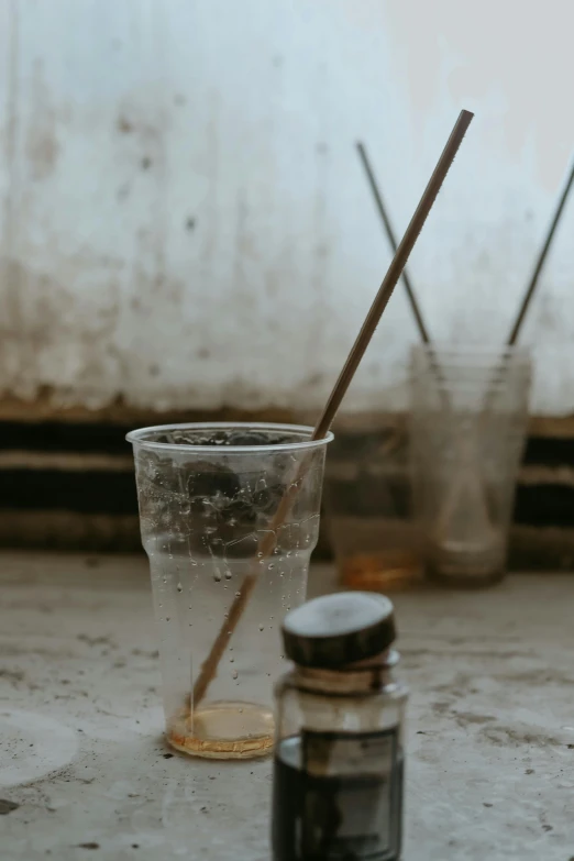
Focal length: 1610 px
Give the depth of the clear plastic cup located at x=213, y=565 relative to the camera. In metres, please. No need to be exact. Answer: 0.59 metres
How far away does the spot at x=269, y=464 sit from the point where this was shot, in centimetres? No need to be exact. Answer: 59 centimetres
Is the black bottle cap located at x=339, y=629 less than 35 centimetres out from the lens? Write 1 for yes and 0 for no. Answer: 0
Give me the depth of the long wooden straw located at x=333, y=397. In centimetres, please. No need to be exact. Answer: 59 centimetres
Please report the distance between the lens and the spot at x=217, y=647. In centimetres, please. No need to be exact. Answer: 60 centimetres
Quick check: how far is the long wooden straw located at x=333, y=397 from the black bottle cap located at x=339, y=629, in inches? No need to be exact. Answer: 5 inches
